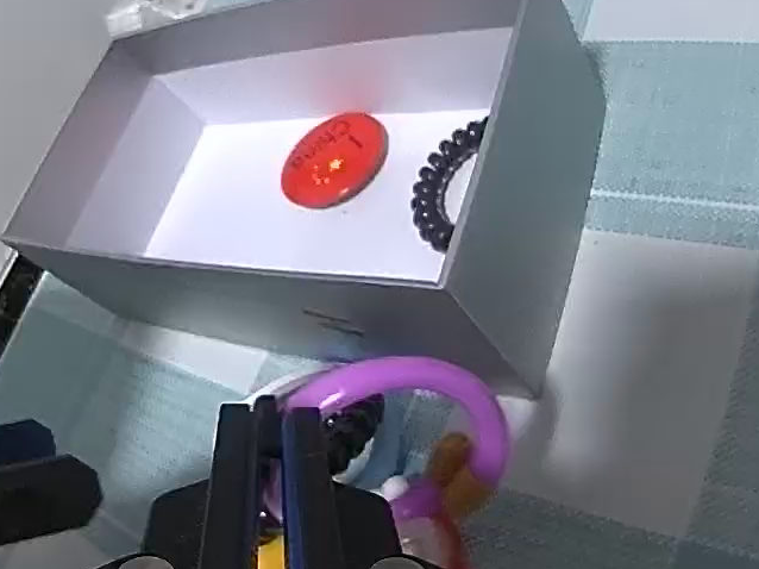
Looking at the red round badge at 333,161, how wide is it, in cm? My estimate is 4.1cm.
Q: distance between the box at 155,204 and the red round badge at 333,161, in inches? I'd say 3.5in.
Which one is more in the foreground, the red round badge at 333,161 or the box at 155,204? The red round badge is nearer.
